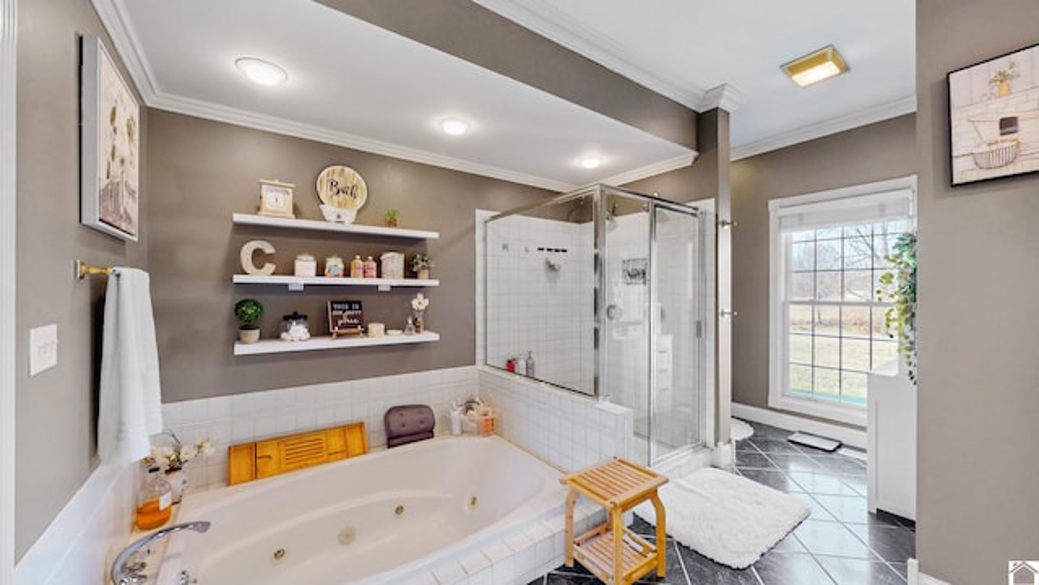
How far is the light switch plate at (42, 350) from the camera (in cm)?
101.1
